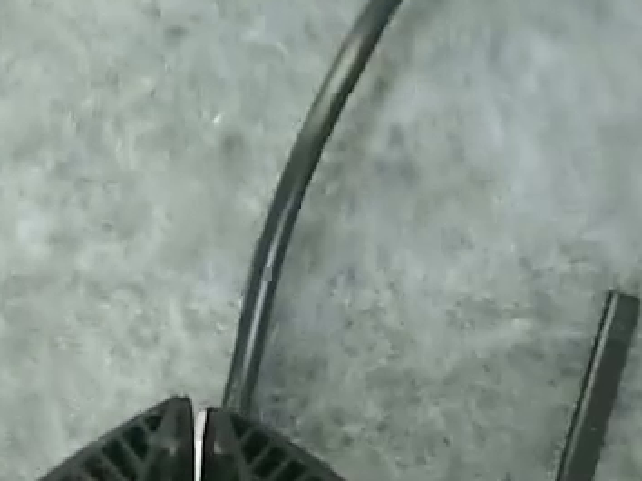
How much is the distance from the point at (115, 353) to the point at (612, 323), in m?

Approximately 0.087 m

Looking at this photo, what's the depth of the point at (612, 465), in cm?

Approximately 13.8 cm

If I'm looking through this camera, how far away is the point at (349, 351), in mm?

Approximately 143 mm

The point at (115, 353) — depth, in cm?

Approximately 14.6 cm

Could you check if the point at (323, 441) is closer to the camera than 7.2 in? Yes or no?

Yes

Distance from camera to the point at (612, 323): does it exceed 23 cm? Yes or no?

No

